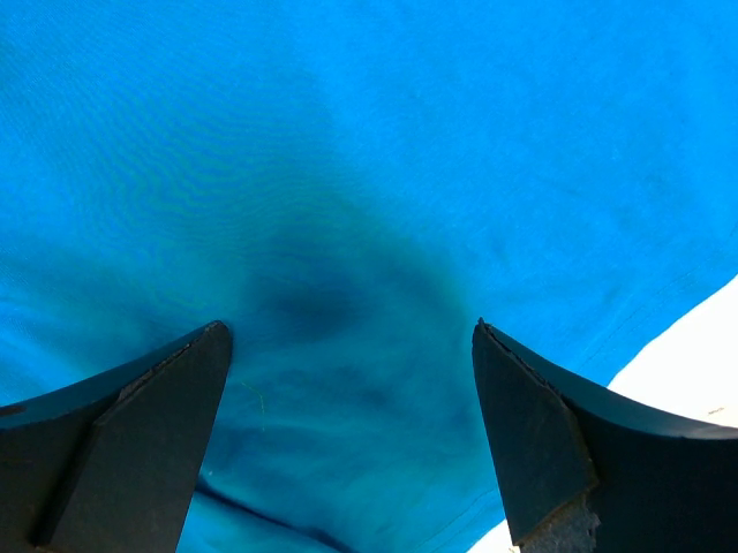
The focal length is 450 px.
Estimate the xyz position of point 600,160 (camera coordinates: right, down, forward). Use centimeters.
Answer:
(8.4, -4.5, 16.3)

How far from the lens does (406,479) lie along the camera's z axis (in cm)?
18.2

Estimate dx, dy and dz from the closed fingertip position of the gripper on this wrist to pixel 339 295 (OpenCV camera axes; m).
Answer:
(-0.004, -0.012, 0.011)

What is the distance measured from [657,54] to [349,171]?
11.6 cm

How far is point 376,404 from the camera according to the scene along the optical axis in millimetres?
172

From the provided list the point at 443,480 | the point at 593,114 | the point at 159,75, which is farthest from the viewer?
the point at 443,480

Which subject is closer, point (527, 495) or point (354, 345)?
point (527, 495)

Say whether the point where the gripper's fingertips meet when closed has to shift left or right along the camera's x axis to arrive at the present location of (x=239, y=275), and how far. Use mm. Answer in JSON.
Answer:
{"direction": "left", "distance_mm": 38}

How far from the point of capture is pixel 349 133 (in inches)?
5.82

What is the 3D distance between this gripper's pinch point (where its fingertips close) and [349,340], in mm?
16

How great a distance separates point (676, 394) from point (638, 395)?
0.061 ft

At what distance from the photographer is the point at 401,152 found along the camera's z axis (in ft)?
0.497

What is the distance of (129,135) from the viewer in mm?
138

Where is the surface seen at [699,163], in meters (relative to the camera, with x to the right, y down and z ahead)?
(0.126, -0.046, 0.170)

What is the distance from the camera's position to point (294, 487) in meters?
0.176

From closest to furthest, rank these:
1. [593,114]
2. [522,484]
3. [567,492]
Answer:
1. [567,492]
2. [522,484]
3. [593,114]

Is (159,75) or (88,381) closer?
(88,381)

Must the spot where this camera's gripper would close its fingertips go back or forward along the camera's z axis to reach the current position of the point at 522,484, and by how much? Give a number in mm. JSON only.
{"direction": "back", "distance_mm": 49}

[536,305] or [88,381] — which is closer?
[88,381]

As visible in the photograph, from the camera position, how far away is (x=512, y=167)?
0.159m

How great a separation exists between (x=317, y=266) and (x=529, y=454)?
90mm

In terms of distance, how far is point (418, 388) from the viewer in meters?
0.173

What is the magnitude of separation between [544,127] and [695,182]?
0.067 meters

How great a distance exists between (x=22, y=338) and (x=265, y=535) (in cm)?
11.4

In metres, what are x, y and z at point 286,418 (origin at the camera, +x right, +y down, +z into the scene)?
(-0.031, 0.051, 0.168)

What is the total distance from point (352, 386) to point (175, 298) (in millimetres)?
70

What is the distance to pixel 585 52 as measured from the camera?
15.3 centimetres
